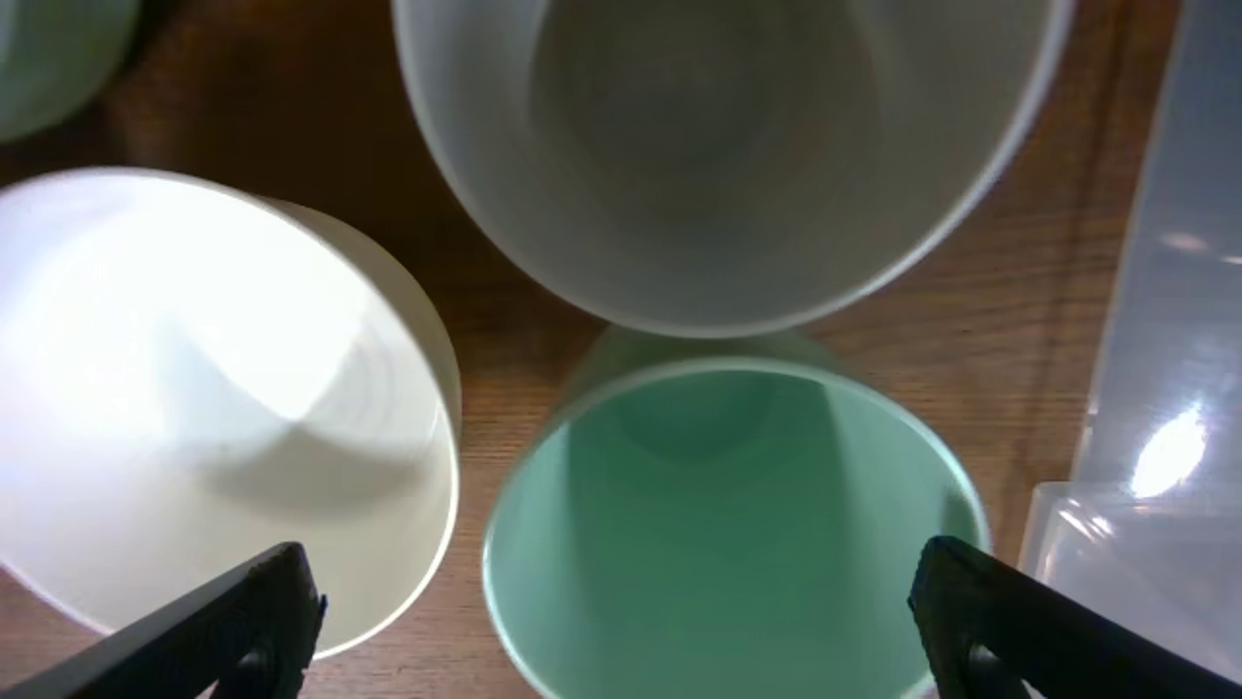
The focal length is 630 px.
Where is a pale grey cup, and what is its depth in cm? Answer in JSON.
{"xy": [728, 134], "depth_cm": 15.4}
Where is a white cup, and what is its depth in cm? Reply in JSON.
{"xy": [214, 389], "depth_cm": 17.9}
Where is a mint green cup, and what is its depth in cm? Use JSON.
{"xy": [728, 525], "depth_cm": 16.2}
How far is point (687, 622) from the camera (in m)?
0.137
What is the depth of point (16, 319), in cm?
14.0
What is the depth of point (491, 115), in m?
0.103
